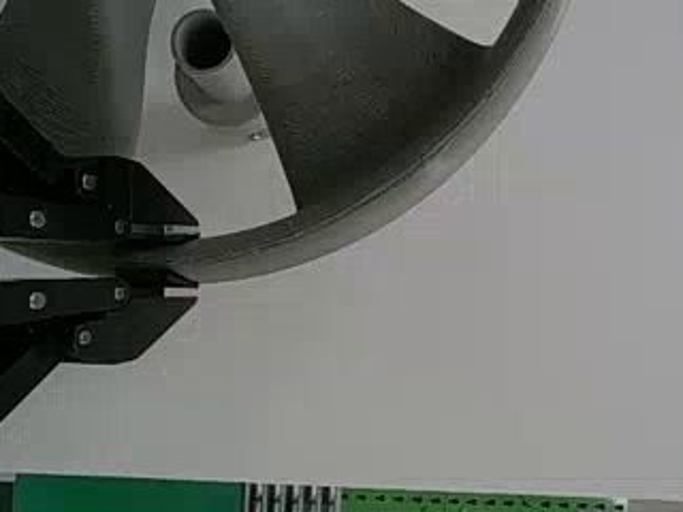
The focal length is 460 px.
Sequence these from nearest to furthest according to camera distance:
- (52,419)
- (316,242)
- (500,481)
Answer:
(316,242), (500,481), (52,419)

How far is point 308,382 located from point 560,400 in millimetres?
201

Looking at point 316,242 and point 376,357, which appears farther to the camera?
point 376,357

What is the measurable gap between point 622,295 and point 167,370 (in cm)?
36.7

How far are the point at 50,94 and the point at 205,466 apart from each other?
298 millimetres

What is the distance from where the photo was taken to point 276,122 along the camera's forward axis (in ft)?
0.524

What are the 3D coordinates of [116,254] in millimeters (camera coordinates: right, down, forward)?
(-68, 0, 145)

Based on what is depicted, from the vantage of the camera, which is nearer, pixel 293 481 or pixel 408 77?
pixel 408 77

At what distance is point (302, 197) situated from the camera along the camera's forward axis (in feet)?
0.525

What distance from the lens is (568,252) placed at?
35.6 centimetres

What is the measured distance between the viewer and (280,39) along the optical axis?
155 mm

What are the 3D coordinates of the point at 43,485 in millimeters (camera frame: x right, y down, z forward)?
(-246, 191, 399)

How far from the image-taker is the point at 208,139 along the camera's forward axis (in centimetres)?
37.8

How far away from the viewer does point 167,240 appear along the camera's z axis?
5.70 inches

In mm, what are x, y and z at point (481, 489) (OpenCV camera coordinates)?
(111, 186, 354)

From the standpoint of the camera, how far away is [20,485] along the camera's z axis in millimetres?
386

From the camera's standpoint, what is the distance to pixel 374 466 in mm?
360

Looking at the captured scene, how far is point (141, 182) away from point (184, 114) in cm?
27.3

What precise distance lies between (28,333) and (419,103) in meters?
0.128

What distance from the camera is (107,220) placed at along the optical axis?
12.5 cm

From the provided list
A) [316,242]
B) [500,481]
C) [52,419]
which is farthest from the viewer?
[52,419]

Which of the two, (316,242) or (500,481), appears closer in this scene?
(316,242)

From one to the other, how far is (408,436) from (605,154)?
0.277m
